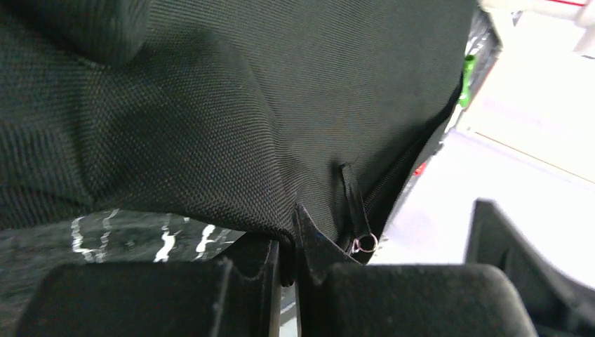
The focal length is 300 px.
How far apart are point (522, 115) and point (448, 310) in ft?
2.905

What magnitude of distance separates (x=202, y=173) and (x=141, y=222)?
0.106m

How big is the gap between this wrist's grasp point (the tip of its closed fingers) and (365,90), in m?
0.094

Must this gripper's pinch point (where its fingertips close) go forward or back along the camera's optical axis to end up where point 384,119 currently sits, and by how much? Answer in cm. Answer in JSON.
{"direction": "forward", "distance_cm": 6.3}

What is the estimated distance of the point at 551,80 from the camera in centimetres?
69.5

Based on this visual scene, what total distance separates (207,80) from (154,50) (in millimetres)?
20

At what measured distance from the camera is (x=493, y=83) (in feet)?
2.476

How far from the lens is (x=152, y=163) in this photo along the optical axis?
8.7 cm

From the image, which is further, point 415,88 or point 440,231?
point 440,231

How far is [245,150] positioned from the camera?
100 mm

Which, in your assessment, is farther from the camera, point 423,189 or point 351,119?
point 423,189

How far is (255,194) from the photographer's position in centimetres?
9.7

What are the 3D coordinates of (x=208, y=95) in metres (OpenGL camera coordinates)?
(-0.028, 0.025, -0.100)

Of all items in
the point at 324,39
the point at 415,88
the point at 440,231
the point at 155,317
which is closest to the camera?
the point at 155,317

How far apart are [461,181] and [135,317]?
863 mm

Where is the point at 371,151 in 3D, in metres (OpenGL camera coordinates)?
(0.056, 0.014, -0.215)

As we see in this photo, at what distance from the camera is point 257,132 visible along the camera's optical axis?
0.347 feet

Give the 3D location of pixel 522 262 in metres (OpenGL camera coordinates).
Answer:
(0.160, -0.063, -0.208)

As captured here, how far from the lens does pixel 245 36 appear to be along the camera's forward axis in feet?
0.422

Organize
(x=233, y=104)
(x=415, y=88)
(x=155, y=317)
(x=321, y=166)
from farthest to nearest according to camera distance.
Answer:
(x=415, y=88)
(x=321, y=166)
(x=233, y=104)
(x=155, y=317)

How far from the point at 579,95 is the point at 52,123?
930mm

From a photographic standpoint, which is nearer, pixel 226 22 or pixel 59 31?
pixel 59 31

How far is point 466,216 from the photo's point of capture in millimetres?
757

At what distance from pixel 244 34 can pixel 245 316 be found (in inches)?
4.49

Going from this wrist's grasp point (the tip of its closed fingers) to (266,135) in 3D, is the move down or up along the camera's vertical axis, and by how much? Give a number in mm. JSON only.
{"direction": "up", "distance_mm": 31}

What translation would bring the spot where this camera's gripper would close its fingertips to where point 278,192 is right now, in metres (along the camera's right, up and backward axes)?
(-0.002, 0.011, 0.045)

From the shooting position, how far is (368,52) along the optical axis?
18.1cm
